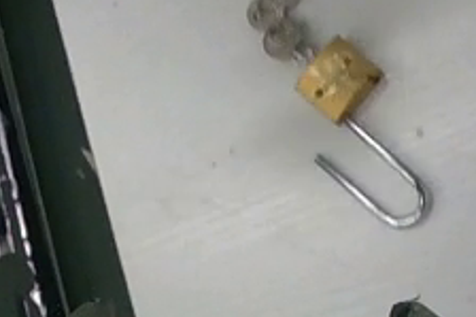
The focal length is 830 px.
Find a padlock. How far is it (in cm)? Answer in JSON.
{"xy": [341, 77], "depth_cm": 35.0}
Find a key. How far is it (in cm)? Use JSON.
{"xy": [270, 7], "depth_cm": 37.4}
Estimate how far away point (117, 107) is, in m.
0.402
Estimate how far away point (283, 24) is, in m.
0.371
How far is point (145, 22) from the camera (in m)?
0.402
